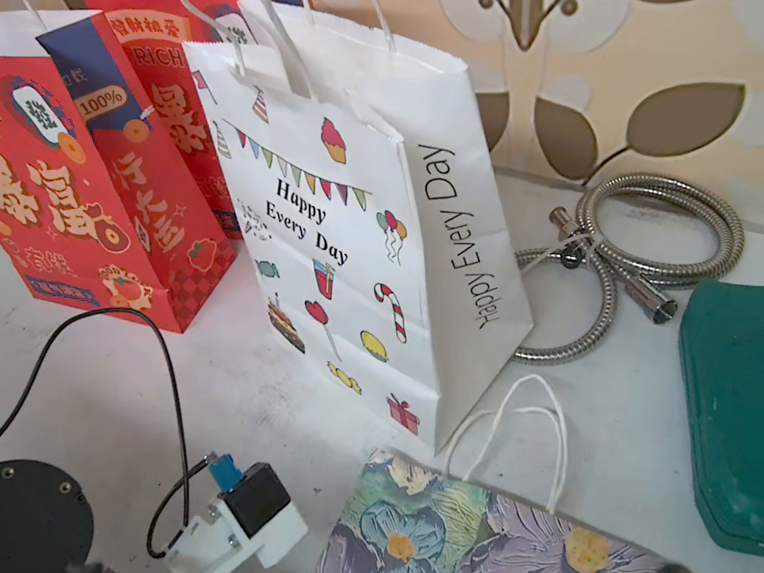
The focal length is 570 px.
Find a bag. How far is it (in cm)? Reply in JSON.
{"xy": [343, 117], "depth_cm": 27.3}
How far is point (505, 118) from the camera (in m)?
0.660
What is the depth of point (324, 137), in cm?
29.7
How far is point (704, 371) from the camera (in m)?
0.396
